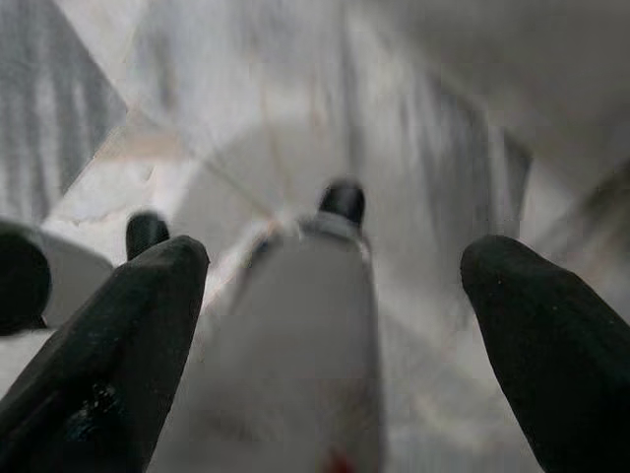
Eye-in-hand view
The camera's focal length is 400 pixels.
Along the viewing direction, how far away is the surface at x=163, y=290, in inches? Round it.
3 inches.
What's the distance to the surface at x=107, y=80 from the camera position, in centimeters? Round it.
62 centimeters.
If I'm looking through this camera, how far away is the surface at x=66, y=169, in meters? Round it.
0.63 meters.
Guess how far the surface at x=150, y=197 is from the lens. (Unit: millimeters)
627 millimeters.
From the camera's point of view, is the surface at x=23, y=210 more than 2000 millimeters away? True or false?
False.
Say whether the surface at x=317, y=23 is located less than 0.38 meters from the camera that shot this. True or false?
False.
